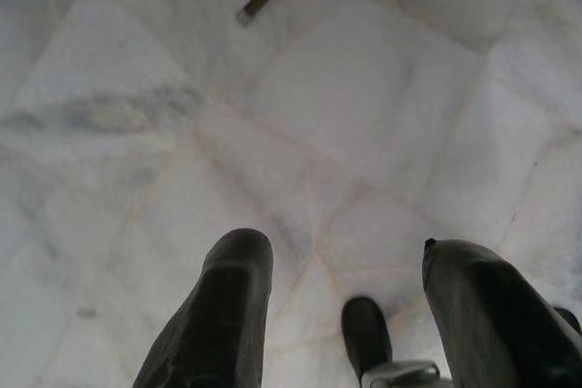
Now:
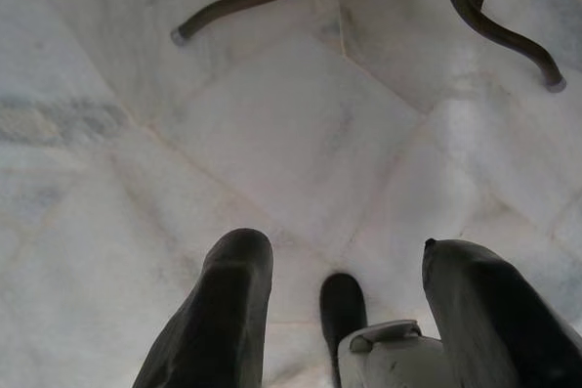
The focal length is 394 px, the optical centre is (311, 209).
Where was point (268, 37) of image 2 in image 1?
[323, 6]
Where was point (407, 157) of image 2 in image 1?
[472, 97]
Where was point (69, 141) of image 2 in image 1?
[157, 125]
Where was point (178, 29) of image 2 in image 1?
[242, 10]
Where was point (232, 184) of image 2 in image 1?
[308, 144]
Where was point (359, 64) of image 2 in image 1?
[413, 17]
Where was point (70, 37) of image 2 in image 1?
[147, 34]
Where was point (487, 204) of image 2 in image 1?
[559, 132]
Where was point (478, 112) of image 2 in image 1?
[537, 45]
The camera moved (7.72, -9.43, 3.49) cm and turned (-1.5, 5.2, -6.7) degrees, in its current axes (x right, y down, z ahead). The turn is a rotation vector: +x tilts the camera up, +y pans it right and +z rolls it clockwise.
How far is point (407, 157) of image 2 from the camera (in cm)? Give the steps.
In image 1: (472, 97)
Lens distortion: small
Corrected for the turn = (472, 97) rotated by (1.5, -5.2, 6.7) degrees = (445, 107)
Disparity in y = 107 - 157 = -50 px
Pixels from centre = 107 - 209 = -102 px
Depth = (focal length × move down - pixels from centre × move ahead) / disparity = (394 × (-9.43) - (-102) × 3.49) / (-50) = (-3715.42 - (-355.98)) / (-50) = -3359.44 / (-50) = 67.2 cm
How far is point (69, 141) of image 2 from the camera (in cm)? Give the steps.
In image 1: (157, 125)
Lens distortion: small
Corrected for the turn = (157, 125) rotated by (1.5, -5.2, 6.7) degrees = (125, 90)
Disparity in x = 125 - 69 = 56 px
Pixels from centre = 125 - 311 = -186 px
Depth = (focal length × move right - pixels from centre × move ahead) / disparity = (394 × 7.72 - (-186) × 3.49) / 56 = (3041.68 - (-649.14)) / 56 = 3690.82 / 56 = 65.9 cm
